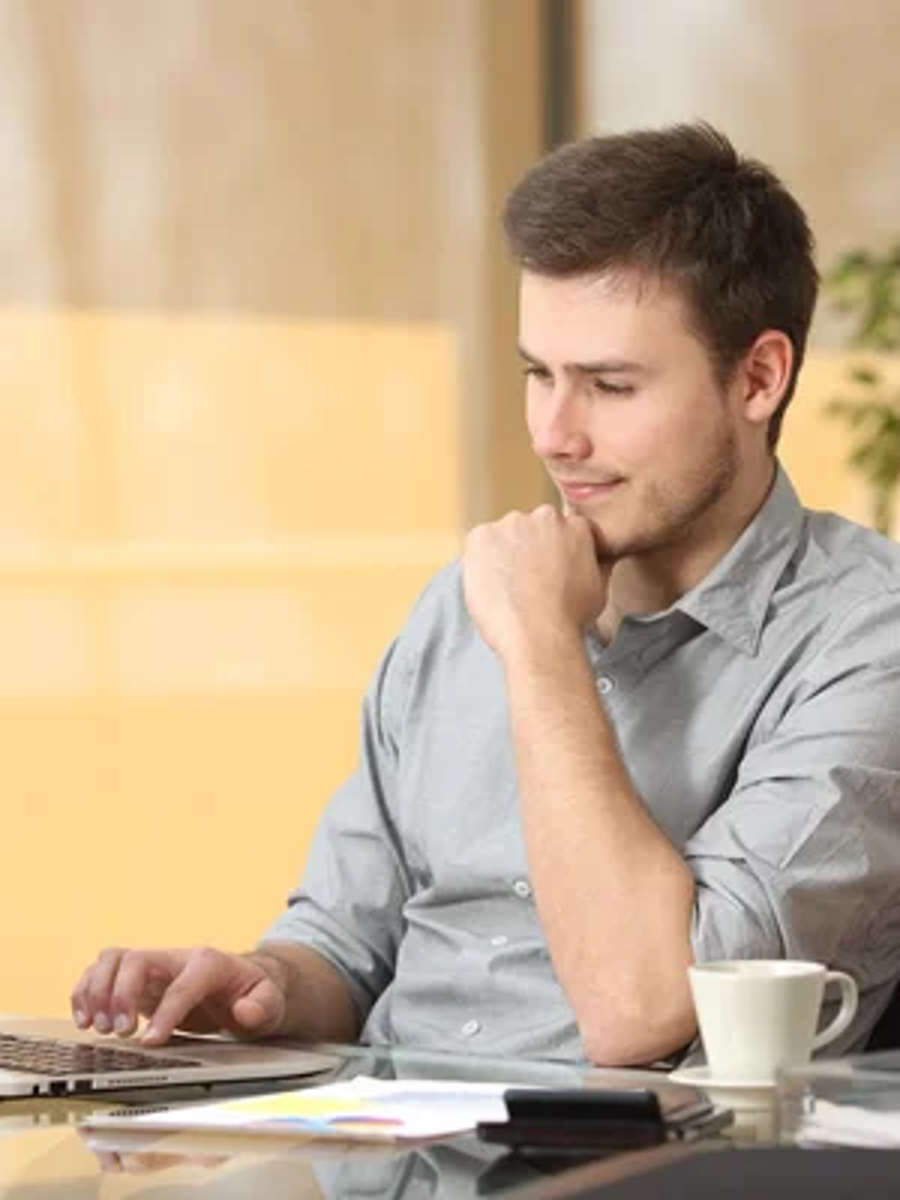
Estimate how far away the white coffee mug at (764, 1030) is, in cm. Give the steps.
Edges: (692, 1004), (858, 1004)
Actual size ≈ 10.6 cm
Size in the image = 858 − 692 = 166 px
Focal length ≈ 5630 px
Depth = focal length × actual size / size in the image = 5630 × 10.6 / 166 = 359.5 cm
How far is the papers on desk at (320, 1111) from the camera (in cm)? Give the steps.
Edges: (83, 1119), (507, 1119)
Actual size ≈ 26.8 cm
Size in the image = 507 − 83 = 424 px
Depth = focal length × actual size / size in the image = 5630 × 26.8 / 424 = 355.9 cm
